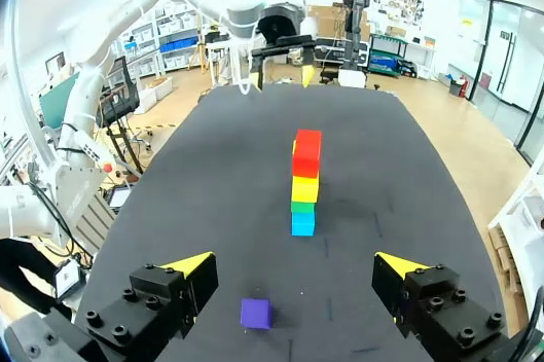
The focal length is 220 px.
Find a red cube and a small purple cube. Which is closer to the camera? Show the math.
Red cube: at (306, 156), depth ≈ 24.2 cm
Small purple cube: at (256, 310), depth ≈ 19.8 cm
Depths: 19.8 < 24.2
Closer to the camera: small purple cube
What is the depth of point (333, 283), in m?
0.252
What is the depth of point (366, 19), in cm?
278.3
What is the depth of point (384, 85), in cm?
300.6
